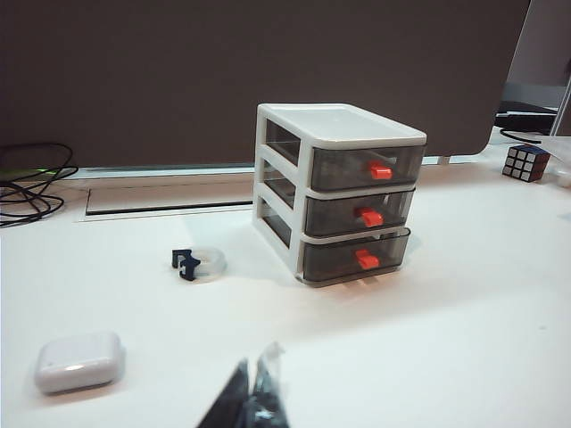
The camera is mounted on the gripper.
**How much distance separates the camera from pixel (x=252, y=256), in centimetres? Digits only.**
47.7

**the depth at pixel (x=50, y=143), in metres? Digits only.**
0.603

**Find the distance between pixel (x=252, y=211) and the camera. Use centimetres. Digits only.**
54.5

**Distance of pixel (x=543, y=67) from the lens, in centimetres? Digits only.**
110.4

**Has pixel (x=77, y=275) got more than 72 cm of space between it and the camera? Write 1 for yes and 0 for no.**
0

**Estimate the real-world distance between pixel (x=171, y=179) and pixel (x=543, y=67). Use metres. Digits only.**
1.039

